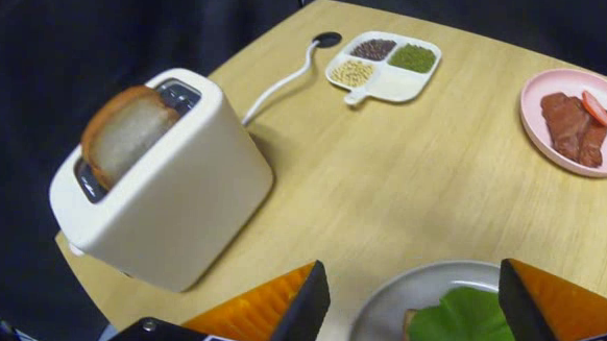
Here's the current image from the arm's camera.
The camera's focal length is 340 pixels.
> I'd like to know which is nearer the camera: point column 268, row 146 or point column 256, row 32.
Checking point column 268, row 146 against point column 256, row 32, the one with less depth is point column 268, row 146.
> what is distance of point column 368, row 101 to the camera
The camera depth at point column 368, row 101 is 47.5 centimetres.
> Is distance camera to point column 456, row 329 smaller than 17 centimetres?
No.
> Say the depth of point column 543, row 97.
The camera is separated from point column 543, row 97 by 38.6 centimetres.
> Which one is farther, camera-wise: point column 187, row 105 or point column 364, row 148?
Checking point column 187, row 105 against point column 364, row 148, the farther from the camera turns out to be point column 364, row 148.
